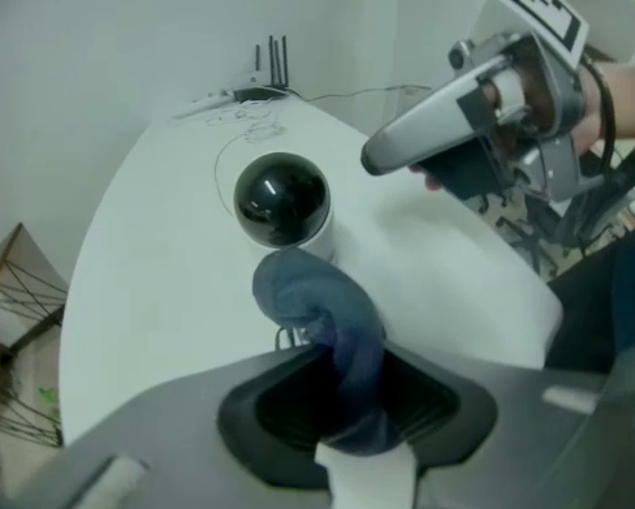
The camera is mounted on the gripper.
Q: Depth check: which is nearer the camera, the cloth @ (324, 306) or the surface at (319, 100)?
(A) the cloth @ (324, 306)
(B) the surface at (319, 100)
A: A
Q: How far does the surface at (240, 138) lie from the point of view of this shot?
(A) 0.215 m
(B) 0.394 m
(C) 0.722 m
A: B
Q: Does the surface at (349, 240) sit beyond the 0.09 m mark from the camera?
(A) Yes
(B) No
A: A
Q: Between the surface at (240, 138) and the cloth @ (324, 306), what's the distance?
(A) 0.921 m
(B) 0.447 m
(C) 0.217 m
(D) 1.897 m
A: B
Q: How far does the camera sit from the surface at (379, 238)?
(A) 0.214 m
(B) 0.437 m
(C) 0.889 m
A: A
Q: how far is the surface at (234, 268) from the surface at (349, 240) in real life
(A) 0.478 m
(B) 0.246 m
(C) 0.065 m
(D) 0.126 m
A: D
